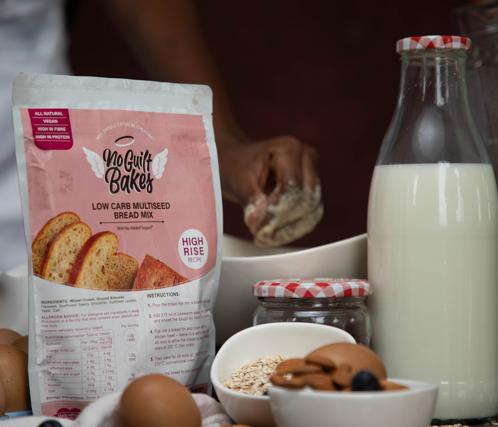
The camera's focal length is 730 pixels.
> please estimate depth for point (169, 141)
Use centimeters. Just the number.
58.9
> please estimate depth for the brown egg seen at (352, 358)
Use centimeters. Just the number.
44.2
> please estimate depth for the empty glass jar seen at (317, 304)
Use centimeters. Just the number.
55.6
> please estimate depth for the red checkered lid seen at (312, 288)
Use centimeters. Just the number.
53.7
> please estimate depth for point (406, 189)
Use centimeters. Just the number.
55.3
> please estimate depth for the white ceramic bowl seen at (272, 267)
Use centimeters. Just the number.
61.9
